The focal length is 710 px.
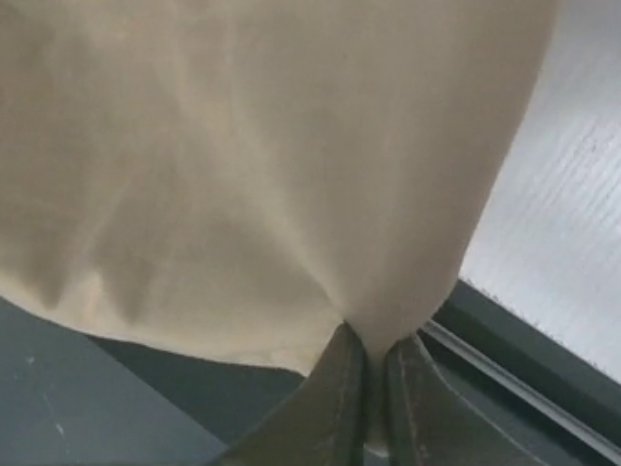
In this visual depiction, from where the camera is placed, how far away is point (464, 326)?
282mm

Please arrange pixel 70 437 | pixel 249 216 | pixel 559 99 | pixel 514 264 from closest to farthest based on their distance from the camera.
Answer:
1. pixel 249 216
2. pixel 559 99
3. pixel 514 264
4. pixel 70 437

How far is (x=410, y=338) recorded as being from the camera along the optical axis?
129mm

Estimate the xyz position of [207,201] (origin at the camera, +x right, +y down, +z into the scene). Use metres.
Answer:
(-0.030, -0.009, 0.214)

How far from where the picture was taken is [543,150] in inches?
9.28

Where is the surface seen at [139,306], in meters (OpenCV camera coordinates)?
(-0.051, 0.022, 0.222)

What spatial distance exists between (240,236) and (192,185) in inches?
1.20

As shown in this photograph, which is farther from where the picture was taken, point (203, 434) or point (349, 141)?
point (203, 434)

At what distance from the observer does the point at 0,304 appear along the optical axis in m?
0.441

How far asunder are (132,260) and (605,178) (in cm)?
15.5

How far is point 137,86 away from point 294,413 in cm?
18.2

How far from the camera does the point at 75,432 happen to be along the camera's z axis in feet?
1.502

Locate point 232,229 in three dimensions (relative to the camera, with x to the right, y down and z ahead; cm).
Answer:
(-2.1, -0.1, 20.3)

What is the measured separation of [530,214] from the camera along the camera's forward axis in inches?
9.71

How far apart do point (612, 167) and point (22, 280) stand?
0.195m

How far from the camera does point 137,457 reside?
1.423 feet

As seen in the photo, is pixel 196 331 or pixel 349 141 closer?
pixel 349 141

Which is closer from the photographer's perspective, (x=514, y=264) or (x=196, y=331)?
(x=196, y=331)

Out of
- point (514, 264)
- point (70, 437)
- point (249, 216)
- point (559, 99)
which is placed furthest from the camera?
point (70, 437)

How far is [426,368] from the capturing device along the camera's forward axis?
0.111 metres

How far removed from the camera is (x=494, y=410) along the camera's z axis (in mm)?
287

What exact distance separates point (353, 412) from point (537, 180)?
0.550 feet

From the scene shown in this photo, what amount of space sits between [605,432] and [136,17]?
0.764 feet
